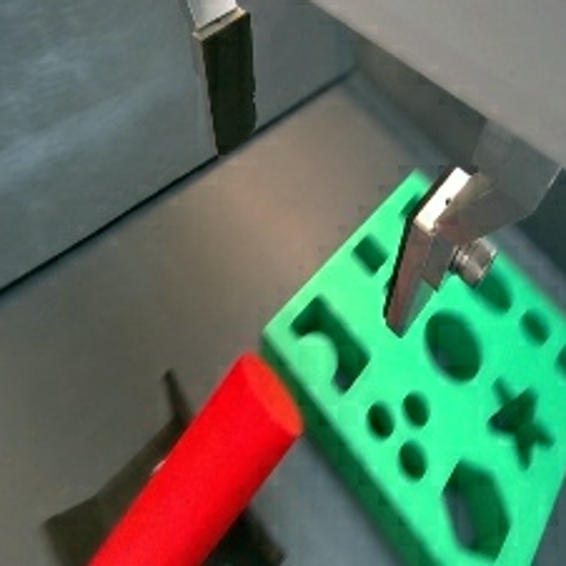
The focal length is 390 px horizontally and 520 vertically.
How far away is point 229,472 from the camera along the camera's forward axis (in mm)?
212

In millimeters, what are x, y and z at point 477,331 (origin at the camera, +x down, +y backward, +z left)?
(33, -350, -176)

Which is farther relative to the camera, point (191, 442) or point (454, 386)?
point (454, 386)

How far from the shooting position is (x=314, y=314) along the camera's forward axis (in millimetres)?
359

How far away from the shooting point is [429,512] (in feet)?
0.913

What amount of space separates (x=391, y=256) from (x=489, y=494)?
17.1cm

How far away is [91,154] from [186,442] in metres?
0.262

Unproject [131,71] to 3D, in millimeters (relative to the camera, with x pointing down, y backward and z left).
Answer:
(-162, -400, 154)

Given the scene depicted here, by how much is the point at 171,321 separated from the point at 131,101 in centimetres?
17.7

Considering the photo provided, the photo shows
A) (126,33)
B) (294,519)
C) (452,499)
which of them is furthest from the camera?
(126,33)

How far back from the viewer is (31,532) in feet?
0.931

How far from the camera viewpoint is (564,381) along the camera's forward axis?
340mm

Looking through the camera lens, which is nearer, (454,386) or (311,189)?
(454,386)

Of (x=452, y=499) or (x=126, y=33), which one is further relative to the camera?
(x=126, y=33)

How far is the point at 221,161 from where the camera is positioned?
1.508 feet

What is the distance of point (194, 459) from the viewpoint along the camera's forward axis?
0.217m

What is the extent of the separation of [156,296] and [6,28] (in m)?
0.216

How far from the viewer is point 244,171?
0.459 metres

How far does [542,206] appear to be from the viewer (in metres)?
0.451

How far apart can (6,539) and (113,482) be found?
0.075m

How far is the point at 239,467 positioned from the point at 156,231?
25.0 cm

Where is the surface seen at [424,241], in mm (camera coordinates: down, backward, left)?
(-9, -108, -39)

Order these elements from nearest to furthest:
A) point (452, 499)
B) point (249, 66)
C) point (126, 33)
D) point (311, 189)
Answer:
point (249, 66) < point (452, 499) < point (126, 33) < point (311, 189)
